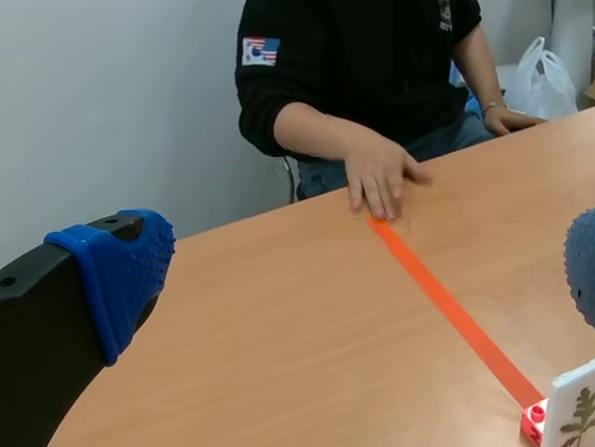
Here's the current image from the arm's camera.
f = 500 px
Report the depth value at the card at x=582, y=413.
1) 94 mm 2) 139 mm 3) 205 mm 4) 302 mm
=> 4)
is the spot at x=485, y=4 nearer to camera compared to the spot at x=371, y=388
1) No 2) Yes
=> 1)
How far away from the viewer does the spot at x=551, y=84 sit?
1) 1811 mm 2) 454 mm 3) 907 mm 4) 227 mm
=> 1)
